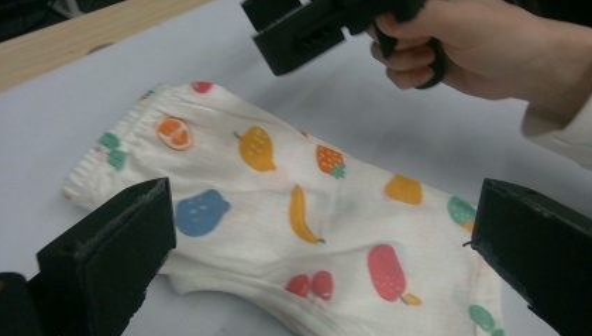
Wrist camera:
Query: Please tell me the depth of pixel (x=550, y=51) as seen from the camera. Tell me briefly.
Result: Looking through the camera, pixel (x=550, y=51) is about 18.0 centimetres away.
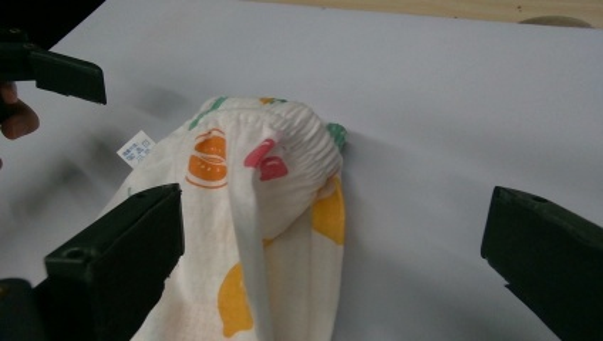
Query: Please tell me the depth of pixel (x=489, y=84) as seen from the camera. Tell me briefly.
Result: Looking through the camera, pixel (x=489, y=84) is about 15.4 centimetres away.
